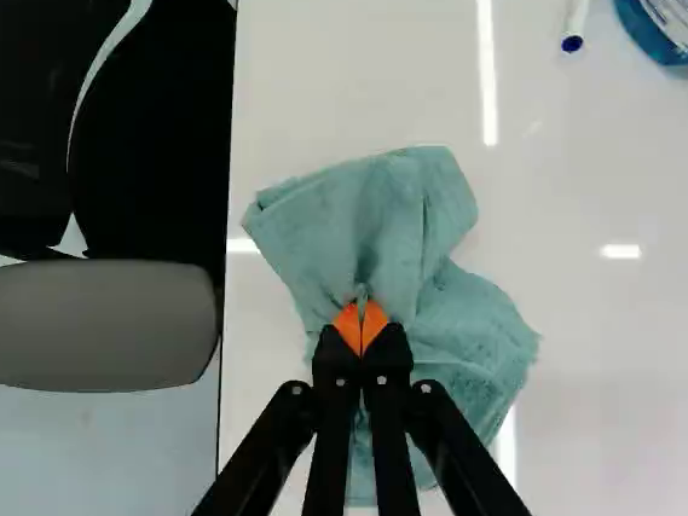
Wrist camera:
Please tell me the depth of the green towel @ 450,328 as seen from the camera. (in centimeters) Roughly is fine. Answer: roughly 19 centimeters
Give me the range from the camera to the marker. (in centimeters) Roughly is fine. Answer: roughly 24 centimeters
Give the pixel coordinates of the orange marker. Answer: orange marker not found
